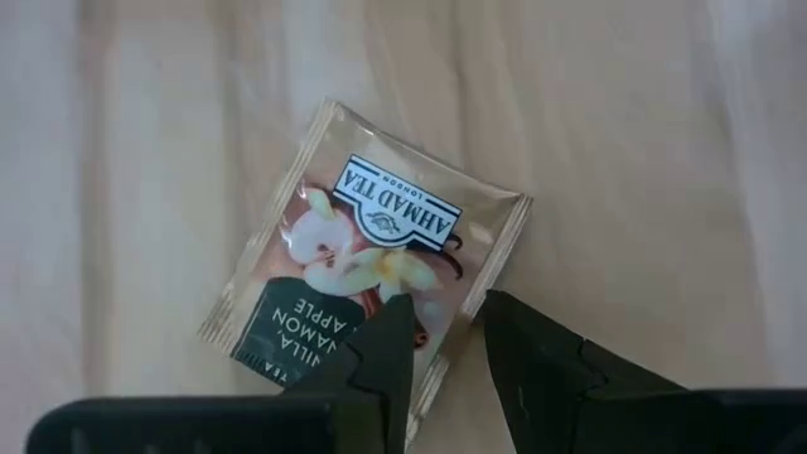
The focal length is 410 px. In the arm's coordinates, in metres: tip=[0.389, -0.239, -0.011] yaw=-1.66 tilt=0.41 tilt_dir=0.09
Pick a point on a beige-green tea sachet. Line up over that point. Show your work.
Beige-green tea sachet: pixel (359, 246)
Where the gripper would land: (444, 302)
Error right in the image ≈ -0.021 m
Error up in the image ≈ 0.015 m
Image right, in the arm's axes = (cos(yaw), sin(yaw)) = (cos(-1.66), sin(-1.66)) = (-0.089, -0.996)
Image up, in the arm's axes = (-sin(yaw), cos(yaw)) = (0.996, -0.089)
Move = error right · image right + error up · image up = -0.021 · (-0.089, -0.996) + 0.015 · (0.996, -0.089) = (0.017, 0.020) m
Target = tip + move = (0.389, -0.239) + (0.017, 0.020) = (0.406, -0.219) m
Length of the move = √(0.017² + 0.020²) = 0.026 m
Lined up before the move (within 0.02 m)? 0.026 ≥ 0.02, so no
